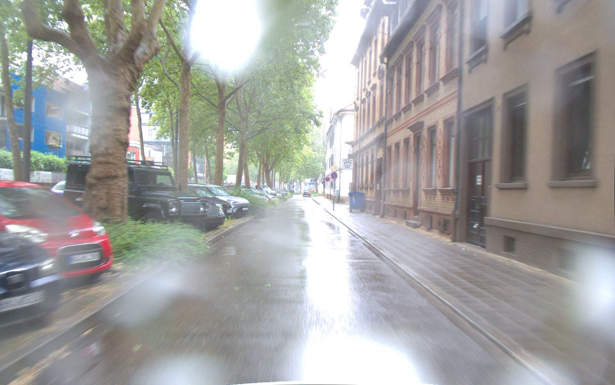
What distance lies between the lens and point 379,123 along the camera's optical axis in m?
29.6

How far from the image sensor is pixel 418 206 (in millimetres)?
20686

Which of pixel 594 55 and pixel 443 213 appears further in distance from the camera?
pixel 443 213

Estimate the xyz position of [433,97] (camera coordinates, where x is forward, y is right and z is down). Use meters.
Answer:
(18.03, 4.23, -3.05)

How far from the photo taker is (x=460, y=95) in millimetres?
14741

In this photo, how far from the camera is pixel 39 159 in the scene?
146ft

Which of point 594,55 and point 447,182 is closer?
point 594,55

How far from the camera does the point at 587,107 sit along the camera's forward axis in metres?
8.98

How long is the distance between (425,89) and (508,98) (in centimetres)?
786

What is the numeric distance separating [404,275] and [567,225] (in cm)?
295

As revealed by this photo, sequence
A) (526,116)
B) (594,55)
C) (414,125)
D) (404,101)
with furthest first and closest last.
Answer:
(404,101)
(414,125)
(526,116)
(594,55)

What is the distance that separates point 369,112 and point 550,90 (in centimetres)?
2603

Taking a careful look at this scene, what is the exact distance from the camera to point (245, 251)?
1296 cm

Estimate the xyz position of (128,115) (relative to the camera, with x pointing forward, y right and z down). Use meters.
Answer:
(11.32, -4.02, -1.55)

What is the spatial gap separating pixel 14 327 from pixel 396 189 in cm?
2073

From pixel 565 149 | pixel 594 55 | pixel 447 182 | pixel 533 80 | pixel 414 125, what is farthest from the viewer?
pixel 414 125

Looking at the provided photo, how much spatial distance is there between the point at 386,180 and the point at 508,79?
1578 cm

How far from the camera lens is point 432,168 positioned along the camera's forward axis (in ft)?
60.9

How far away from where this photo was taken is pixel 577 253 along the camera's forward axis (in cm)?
885

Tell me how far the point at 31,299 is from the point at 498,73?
35.4 ft

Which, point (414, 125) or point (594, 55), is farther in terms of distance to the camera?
point (414, 125)

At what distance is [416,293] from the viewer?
8.00 m

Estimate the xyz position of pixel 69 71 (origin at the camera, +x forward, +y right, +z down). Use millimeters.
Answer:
(31905, -15030, -6932)
